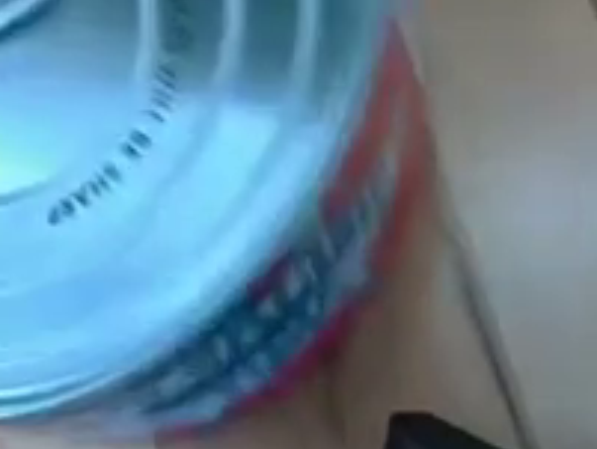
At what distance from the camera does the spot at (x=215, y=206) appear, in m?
0.092 m
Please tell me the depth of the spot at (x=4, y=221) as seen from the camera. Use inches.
3.8 in
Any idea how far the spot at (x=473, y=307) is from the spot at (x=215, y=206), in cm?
3.8 cm
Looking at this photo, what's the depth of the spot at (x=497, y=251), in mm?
117 mm
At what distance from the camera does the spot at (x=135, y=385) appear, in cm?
9.2 cm
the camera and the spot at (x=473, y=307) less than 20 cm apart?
yes
